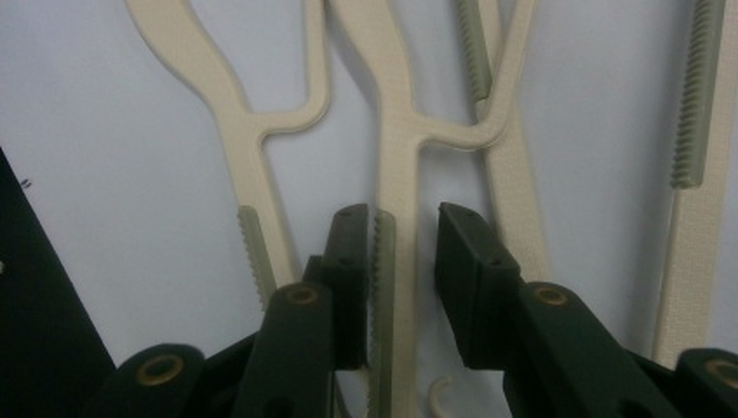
Estimate how far from the lens the spot at <620, 338> is. (Unit: centimeters) about 10.0 cm
Find the distance between the spot at <103, 267> and the camera. (Unit: centimeters) about 11.4 cm
What's the depth to the spot at <101, 256>? (Unit: centimeters) about 11.4 cm
